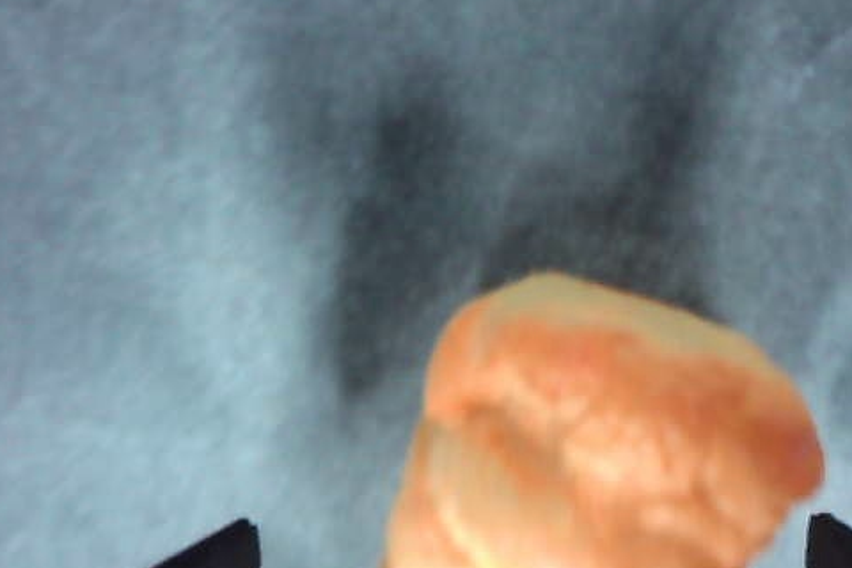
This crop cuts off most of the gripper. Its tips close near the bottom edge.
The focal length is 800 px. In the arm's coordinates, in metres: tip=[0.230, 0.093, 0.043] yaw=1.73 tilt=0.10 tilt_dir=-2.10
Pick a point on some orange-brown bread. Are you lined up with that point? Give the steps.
Orange-brown bread: pixel (590, 515)
Where the gripper would land: (538, 543)
Offset right in the picture ≈ 0.007 m
Offset up in the picture ≈ 0.014 m
Picture right, in the arm's axes = (cos(yaw), sin(yaw)) = (cos(1.73), sin(1.73)) = (-0.159, 0.987)
Picture up, in the arm's axes = (-sin(yaw), cos(yaw)) = (-0.987, -0.159)
Move = offset right * picture right + offset up * picture up = 0.007 * (-0.159, 0.987) + 0.014 * (-0.987, -0.159) = (-0.015, 0.005) m
Target = tip + move = (0.230, 0.093) + (-0.015, 0.005) = (0.215, 0.098) m
Length of the move = sqrt((-0.015)^2 + 0.005^2) = 0.016 m
Lined up (within 0.02 m)? 0.016 < 0.02, so yes
